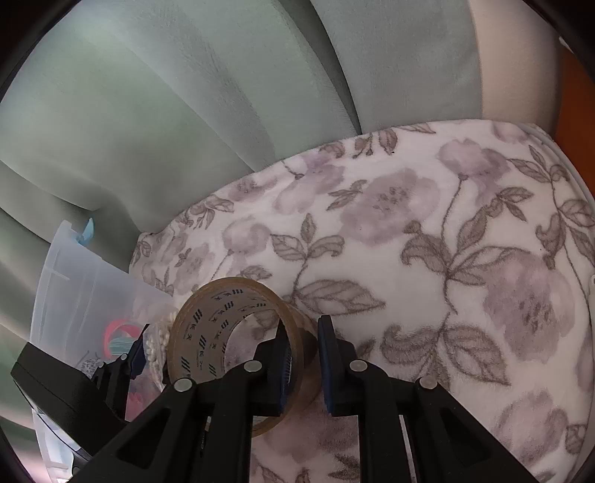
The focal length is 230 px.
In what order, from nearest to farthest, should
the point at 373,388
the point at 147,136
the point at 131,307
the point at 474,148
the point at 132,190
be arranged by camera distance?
the point at 373,388 → the point at 474,148 → the point at 147,136 → the point at 131,307 → the point at 132,190

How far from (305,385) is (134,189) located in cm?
28.7

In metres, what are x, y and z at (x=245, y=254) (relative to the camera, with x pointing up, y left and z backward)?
(0.007, 0.051, -0.203)

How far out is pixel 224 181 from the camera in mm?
243

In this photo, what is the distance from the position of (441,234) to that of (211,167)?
22.7cm

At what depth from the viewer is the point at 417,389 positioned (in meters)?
0.061

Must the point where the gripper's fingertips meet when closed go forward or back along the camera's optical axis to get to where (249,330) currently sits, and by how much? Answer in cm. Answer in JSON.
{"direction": "forward", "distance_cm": 3.8}

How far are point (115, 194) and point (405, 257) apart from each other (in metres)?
0.329

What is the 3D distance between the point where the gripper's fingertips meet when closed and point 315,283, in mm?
35

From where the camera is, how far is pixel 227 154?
205mm

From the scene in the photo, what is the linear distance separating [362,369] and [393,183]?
0.134 m

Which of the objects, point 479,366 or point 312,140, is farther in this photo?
point 312,140

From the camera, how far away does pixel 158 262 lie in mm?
303

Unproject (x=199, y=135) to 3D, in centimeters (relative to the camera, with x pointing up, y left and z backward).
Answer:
(12.1, 9.7, -17.7)

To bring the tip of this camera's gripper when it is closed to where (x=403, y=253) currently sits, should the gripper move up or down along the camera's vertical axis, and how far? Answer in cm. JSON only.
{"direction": "up", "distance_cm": 4.2}

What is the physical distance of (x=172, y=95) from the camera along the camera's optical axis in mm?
130

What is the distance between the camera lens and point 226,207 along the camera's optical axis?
0.810 ft

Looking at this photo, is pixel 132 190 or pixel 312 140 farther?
pixel 132 190

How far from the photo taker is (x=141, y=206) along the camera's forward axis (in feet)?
0.850

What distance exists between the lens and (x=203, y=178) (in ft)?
0.777

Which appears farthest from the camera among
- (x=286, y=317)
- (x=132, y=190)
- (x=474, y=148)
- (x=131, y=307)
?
(x=132, y=190)

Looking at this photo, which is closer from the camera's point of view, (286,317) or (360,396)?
(360,396)

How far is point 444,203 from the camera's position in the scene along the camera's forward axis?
12.8 cm

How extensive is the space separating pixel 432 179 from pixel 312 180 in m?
0.103

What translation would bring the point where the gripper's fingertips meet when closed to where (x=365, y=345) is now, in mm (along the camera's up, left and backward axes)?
(-12, -36, 8)

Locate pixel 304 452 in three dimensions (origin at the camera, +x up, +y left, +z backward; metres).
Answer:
(-0.122, -0.002, -0.108)

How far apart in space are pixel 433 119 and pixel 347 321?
0.616 ft
